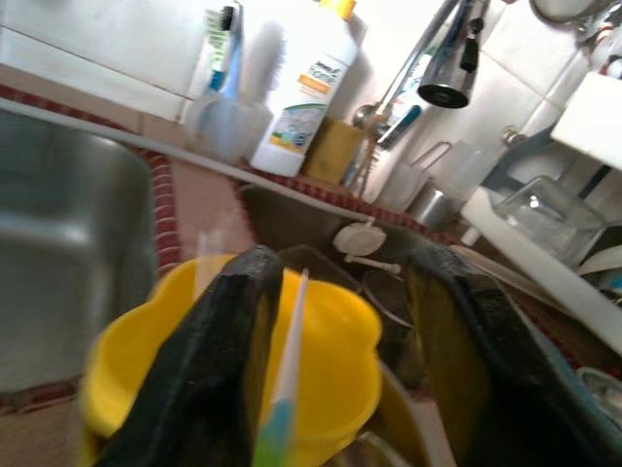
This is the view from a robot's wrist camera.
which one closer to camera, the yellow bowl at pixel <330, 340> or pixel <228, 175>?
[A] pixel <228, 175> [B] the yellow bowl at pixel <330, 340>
B

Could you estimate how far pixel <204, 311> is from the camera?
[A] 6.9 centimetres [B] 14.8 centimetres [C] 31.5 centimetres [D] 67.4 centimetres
A

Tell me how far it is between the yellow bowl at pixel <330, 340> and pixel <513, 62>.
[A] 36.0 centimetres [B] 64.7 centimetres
B

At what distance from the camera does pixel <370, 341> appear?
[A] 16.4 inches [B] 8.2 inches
B

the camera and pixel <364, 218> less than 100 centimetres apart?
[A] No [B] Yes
B

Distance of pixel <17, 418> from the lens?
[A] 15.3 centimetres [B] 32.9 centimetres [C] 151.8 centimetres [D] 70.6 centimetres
A

